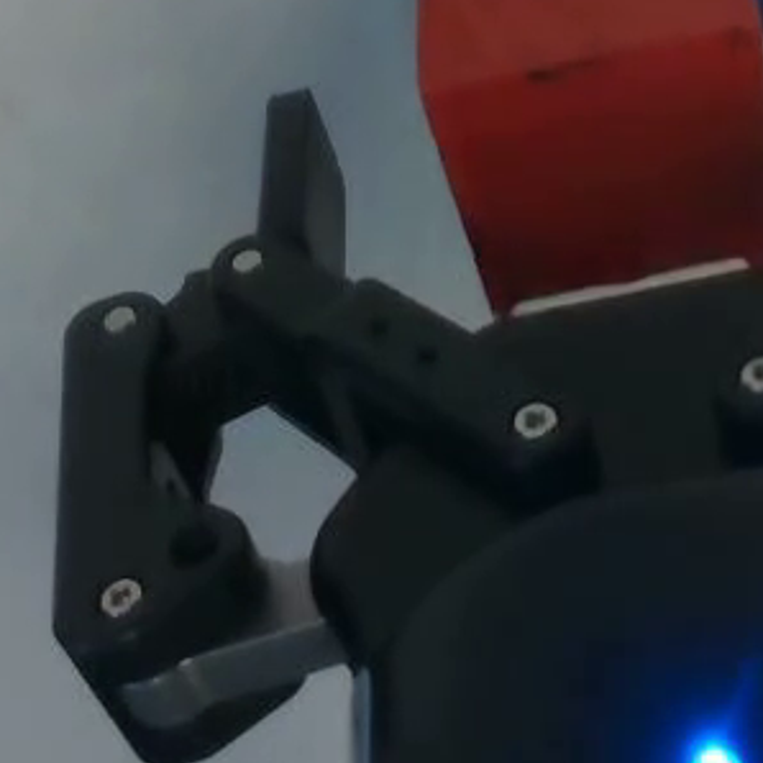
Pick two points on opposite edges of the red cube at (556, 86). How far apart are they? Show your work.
Real span ≈ 4.7 cm
Opposite edges: (428, 111), (760, 48)
Span in the image = √((760 - 428)² + (111 - 48)²) = 338 px
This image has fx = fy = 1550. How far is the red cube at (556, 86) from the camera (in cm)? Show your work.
Distance = focal length × real span / span in the image = 1550 × 4.7 / 338 = 21.6 cm
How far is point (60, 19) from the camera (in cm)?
33.0
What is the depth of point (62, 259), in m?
0.379
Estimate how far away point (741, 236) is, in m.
0.238
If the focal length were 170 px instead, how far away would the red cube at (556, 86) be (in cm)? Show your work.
Distance = focal length × real span / span in the image = 170 × 4.7 / 338 = 2.4 cm
